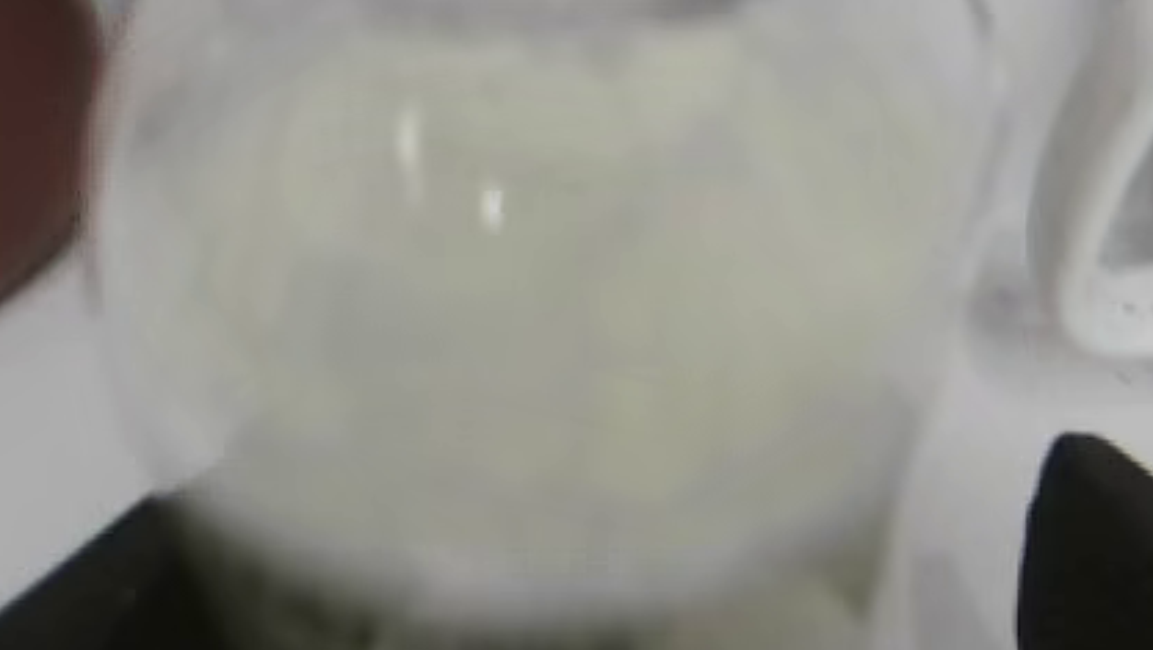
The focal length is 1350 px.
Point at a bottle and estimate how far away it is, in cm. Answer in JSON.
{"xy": [546, 136], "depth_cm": 22.3}
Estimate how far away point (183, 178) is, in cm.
21.5
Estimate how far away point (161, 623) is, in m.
0.094
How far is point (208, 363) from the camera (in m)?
0.189
